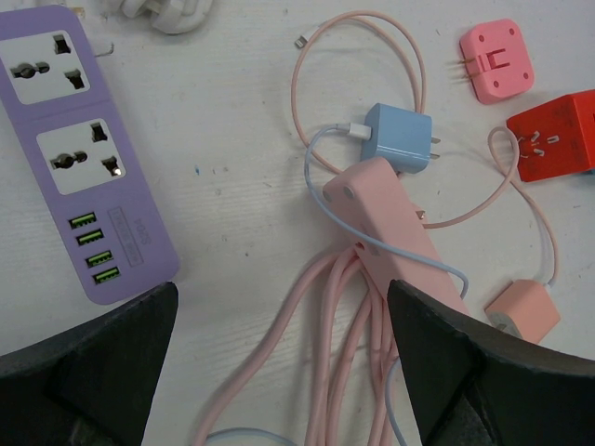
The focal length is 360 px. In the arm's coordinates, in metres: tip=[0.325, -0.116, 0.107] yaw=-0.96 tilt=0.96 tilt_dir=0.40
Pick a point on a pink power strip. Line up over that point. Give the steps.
Pink power strip: at (366, 195)
Going straight down, the gripper lands at: (247, 274)
Error right in the picture: about 0.053 m
Error up in the picture: about 0.044 m
Picture right, in the arm's axes = (cos(yaw), sin(yaw)) = (cos(-0.96), sin(-0.96)) = (0.574, -0.819)
Picture up, in the arm's axes = (-sin(yaw), cos(yaw)) = (0.819, 0.574)
Move = error right * picture right + error up * picture up = 0.053 * (0.574, -0.819) + 0.044 * (0.819, 0.574) = (0.066, -0.018) m
Goal = tip + move = (0.325, -0.116) + (0.066, -0.018) = (0.391, -0.134) m
Distance to move = sqrt(0.066^2 + (-0.018)^2) = 0.068 m
Lined up before the move (within 0.02 m)? 0.068 >= 0.02, so no
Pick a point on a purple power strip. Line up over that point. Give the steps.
Purple power strip: at (121, 204)
Going straight down, the gripper lands at: (247, 274)
Error right in the picture: about -0.073 m
Error up in the picture: about 0.039 m
Picture right, in the arm's axes = (cos(yaw), sin(yaw)) = (cos(-0.96), sin(-0.96)) = (0.574, -0.819)
Picture up, in the arm's axes = (-sin(yaw), cos(yaw)) = (0.819, 0.574)
Move = error right * picture right + error up * picture up = -0.073 * (0.574, -0.819) + 0.039 * (0.819, 0.574) = (-0.010, 0.082) m
Goal = tip + move = (0.325, -0.116) + (-0.010, 0.082) = (0.315, -0.034) m
Distance to move = sqrt((-0.010)^2 + 0.082^2) = 0.083 m
Lined up before the move (within 0.02 m)? 0.083 >= 0.02, so no
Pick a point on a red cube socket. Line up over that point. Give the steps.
Red cube socket: at (554, 132)
Going straight down, the gripper lands at: (247, 274)
Error right in the picture: about 0.233 m
Error up in the picture: about 0.110 m
Picture right, in the arm's axes = (cos(yaw), sin(yaw)) = (cos(-0.96), sin(-0.96)) = (0.574, -0.819)
Picture up, in the arm's axes = (-sin(yaw), cos(yaw)) = (0.819, 0.574)
Move = error right * picture right + error up * picture up = 0.233 * (0.574, -0.819) + 0.110 * (0.819, 0.574) = (0.224, -0.128) m
Goal = tip + move = (0.325, -0.116) + (0.224, -0.128) = (0.549, -0.244) m
Distance to move = sqrt(0.224^2 + (-0.128)^2) = 0.258 m
Lined up before the move (within 0.02 m)? 0.258 >= 0.02, so no
